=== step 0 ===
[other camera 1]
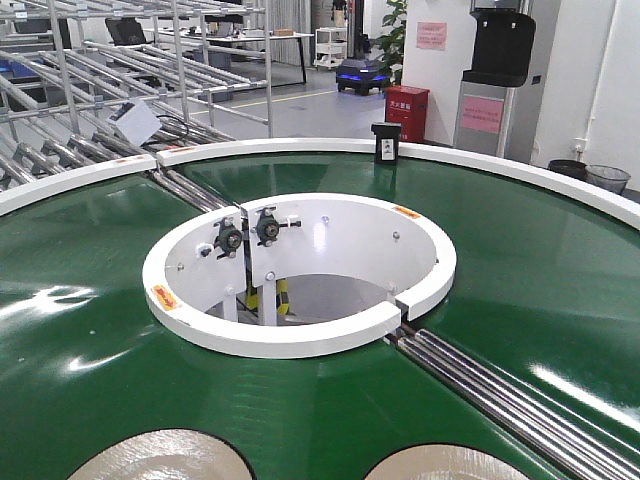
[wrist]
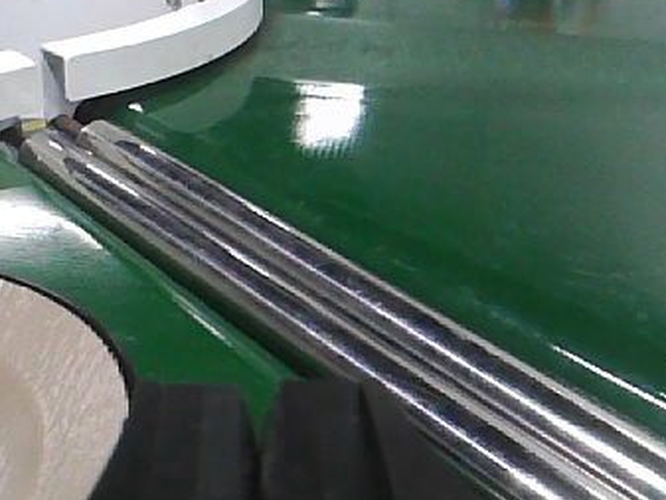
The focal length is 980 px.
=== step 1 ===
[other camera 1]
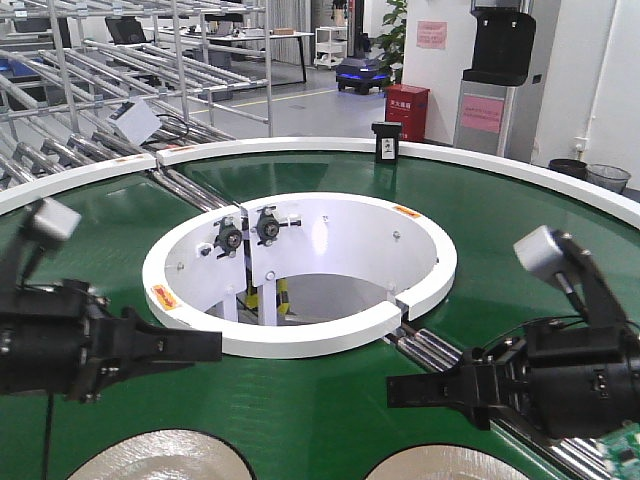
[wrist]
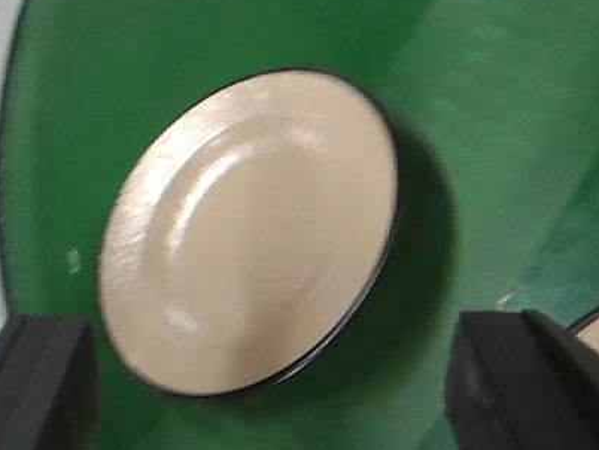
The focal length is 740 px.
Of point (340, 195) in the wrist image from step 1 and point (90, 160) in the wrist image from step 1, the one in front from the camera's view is point (340, 195) in the wrist image from step 1.
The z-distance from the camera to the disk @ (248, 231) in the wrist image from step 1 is 46.1 cm.
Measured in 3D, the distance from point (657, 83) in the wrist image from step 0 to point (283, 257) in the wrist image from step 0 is 38.7 cm.
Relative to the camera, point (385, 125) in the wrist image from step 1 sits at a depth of 41.9 cm.
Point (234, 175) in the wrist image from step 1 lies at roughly 48.6 cm from the camera.
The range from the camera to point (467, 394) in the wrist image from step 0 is 37.5 cm.
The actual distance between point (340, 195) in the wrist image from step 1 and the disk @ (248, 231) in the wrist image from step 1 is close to 6.6 cm.
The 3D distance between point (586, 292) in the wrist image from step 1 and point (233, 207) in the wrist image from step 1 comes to 21.4 cm.
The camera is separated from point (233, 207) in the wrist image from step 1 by 47.5 cm.
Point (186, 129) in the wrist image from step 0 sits 62.1 cm from the camera.
